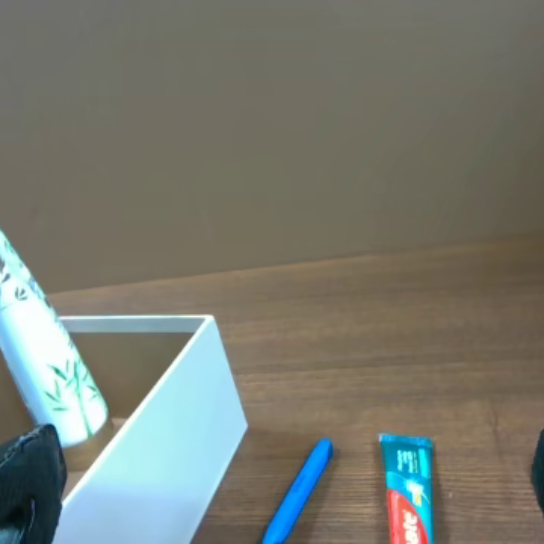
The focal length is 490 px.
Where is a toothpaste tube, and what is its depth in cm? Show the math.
Location: (408, 451)
Endpoints: (386, 489), (430, 488)
Size in pixels = sqrt((430 - 386)^2 + (489 - 488)^2) = 44 px
Actual size: about 2.6 cm
Distance = focal length * actual size / size in pixels = 490 * 2.6 / 44 = 29.0 cm
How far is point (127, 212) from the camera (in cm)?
63.0
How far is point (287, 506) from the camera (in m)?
0.286
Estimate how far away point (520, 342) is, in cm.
41.2
